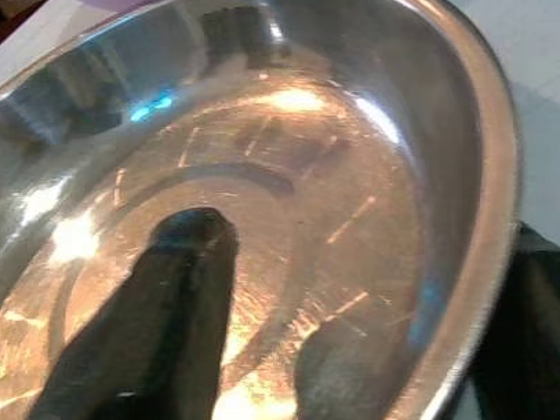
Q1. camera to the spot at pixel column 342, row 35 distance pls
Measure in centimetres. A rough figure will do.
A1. 14 cm

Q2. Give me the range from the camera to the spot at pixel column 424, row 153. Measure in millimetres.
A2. 125 mm

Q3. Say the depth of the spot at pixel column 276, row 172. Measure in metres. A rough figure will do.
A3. 0.15 m

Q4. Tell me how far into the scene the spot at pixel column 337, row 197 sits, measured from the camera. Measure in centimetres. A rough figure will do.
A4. 14 cm

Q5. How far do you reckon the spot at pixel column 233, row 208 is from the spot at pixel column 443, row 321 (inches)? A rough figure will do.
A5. 4 in

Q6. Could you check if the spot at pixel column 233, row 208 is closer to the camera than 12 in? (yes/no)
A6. Yes

